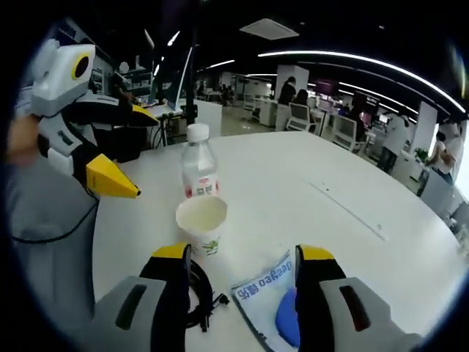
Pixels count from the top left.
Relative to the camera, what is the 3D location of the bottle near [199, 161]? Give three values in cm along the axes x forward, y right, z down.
(21.0, -5.8, -2.3)
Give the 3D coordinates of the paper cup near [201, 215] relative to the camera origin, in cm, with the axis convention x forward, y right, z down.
(21.2, -5.8, 5.4)
